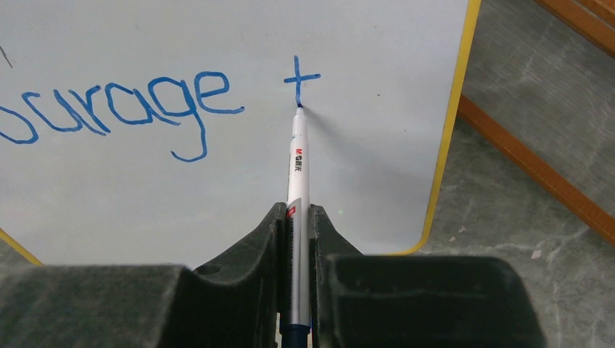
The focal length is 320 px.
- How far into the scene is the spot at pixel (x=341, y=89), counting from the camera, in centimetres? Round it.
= 19
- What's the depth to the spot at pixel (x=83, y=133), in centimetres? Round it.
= 19
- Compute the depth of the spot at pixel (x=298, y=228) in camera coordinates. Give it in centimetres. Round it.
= 12
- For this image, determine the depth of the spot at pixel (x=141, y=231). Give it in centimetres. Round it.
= 26
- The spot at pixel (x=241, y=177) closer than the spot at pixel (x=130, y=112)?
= no
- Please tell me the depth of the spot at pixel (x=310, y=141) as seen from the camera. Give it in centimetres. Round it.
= 21
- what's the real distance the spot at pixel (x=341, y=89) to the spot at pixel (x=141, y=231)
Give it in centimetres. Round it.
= 20
